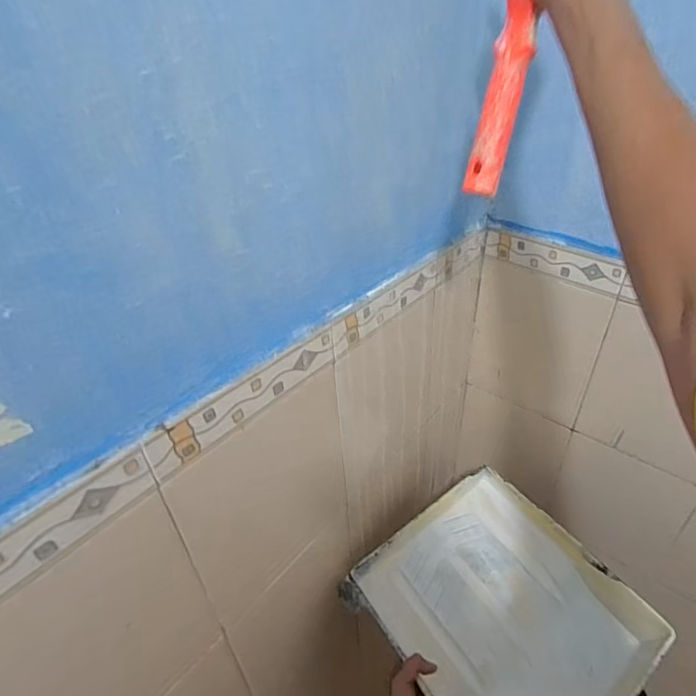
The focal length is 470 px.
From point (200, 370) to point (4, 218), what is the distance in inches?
6.28

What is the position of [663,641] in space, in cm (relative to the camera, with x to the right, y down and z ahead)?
(40.4, 37.5, 55.3)

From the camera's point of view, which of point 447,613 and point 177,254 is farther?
point 447,613

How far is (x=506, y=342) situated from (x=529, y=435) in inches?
7.65

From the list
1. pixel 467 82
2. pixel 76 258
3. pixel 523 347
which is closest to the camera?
pixel 76 258

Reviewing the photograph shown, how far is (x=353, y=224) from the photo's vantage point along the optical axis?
454 millimetres

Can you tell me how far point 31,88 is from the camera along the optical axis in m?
0.24

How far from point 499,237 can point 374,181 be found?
27.7 centimetres

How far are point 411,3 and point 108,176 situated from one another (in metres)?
0.30

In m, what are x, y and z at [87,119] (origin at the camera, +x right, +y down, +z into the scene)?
(-0.133, -0.120, 0.265)

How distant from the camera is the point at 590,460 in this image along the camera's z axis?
73.2cm

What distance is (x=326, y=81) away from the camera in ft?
1.20

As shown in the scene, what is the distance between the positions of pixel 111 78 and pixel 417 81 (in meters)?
0.29

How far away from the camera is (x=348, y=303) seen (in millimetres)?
487

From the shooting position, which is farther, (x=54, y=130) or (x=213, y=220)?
(x=213, y=220)

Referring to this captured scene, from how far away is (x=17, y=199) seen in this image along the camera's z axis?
0.26 meters

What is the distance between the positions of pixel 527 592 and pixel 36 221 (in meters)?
0.72

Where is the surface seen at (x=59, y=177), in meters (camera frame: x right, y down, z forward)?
(-0.147, -0.089, 0.266)

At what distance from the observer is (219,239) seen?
1.154 feet

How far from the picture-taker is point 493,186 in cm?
38.3

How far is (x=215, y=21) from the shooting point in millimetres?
292

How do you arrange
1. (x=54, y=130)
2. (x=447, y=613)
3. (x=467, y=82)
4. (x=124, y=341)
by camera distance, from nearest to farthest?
(x=54, y=130), (x=124, y=341), (x=467, y=82), (x=447, y=613)
